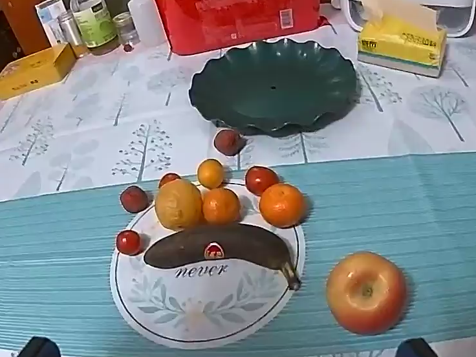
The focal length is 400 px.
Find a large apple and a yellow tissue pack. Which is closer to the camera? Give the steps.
Large apple: at (364, 283), depth ~ 29.4 cm
Yellow tissue pack: at (44, 67), depth ~ 72.4 cm
Compare the depths: 29.4 < 72.4
Closer to the camera: large apple
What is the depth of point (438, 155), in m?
0.426
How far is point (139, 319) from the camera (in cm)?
37.2
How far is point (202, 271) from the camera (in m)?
0.394
